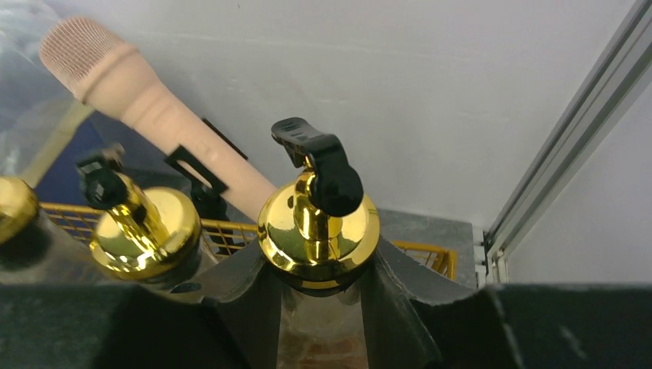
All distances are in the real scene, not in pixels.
Straight-line distance, pixel x=271, y=331 to pixel x=373, y=96?
Around 299 mm

Report the depth value at pixel x=271, y=331.
Around 103 mm

What's the camera's distance to pixel x=373, y=96?
Around 357 mm

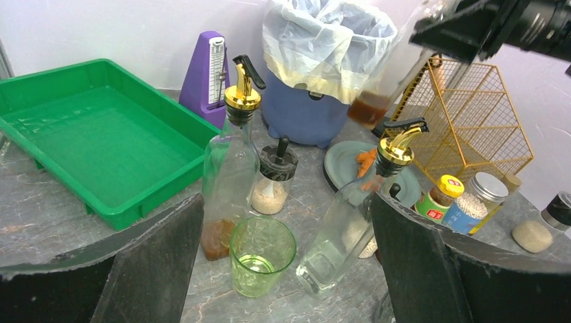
Straight-line distance, pixel x=68, y=38 to pixel x=379, y=60?
Around 616 mm

Report the depth value at pixel x=561, y=233.
Around 566 mm

What's the camera's distance to pixel x=240, y=18?
Around 671 mm

